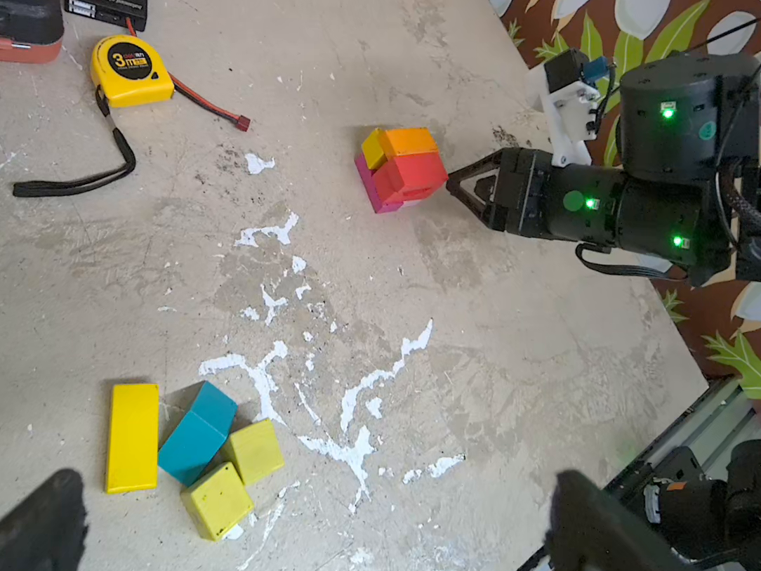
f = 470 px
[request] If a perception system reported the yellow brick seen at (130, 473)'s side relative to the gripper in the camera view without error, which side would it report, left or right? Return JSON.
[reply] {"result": "left"}
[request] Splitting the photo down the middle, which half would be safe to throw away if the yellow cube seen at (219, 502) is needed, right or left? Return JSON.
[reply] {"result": "right"}
